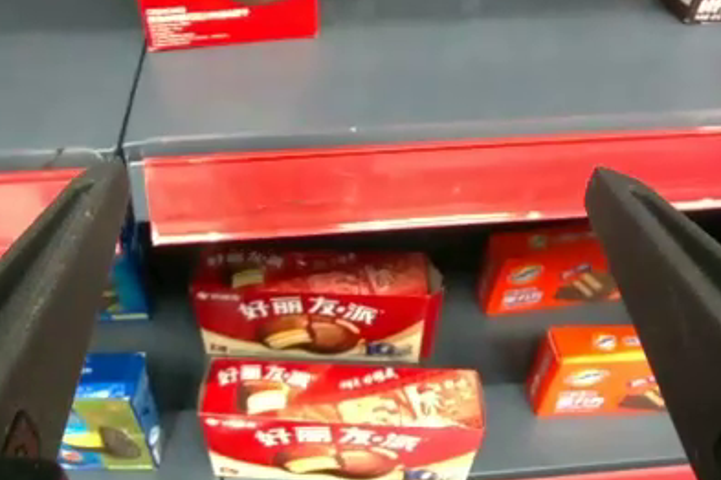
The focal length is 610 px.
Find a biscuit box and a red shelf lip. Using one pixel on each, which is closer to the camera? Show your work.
Biscuit box: at (331, 422), depth ~ 46.6 cm
Red shelf lip: at (230, 196), depth ~ 25.8 cm
Depths: 25.8 < 46.6
Closer: red shelf lip
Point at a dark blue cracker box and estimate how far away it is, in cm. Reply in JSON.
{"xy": [110, 440], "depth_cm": 50.1}
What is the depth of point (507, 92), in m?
0.289
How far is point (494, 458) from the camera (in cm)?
54.4
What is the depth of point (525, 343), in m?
0.630
